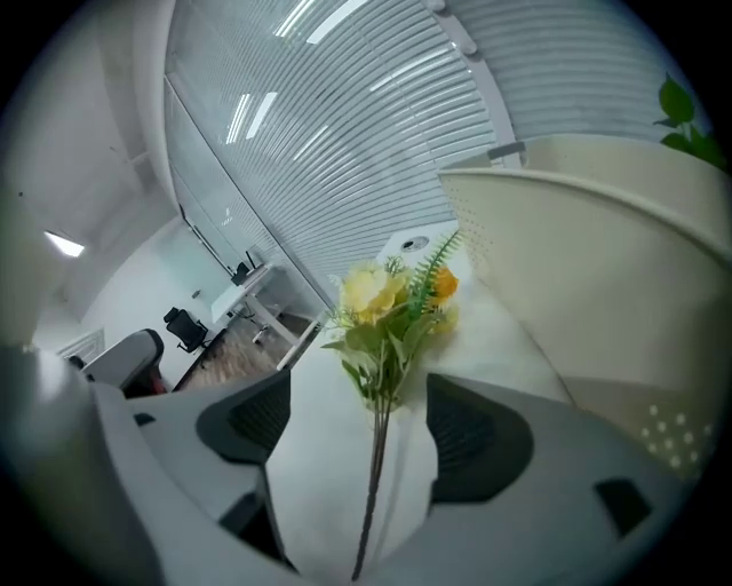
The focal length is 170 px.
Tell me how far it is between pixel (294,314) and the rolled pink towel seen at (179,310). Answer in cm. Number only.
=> Can't see any rolled pink towel
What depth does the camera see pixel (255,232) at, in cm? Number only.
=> 106.3
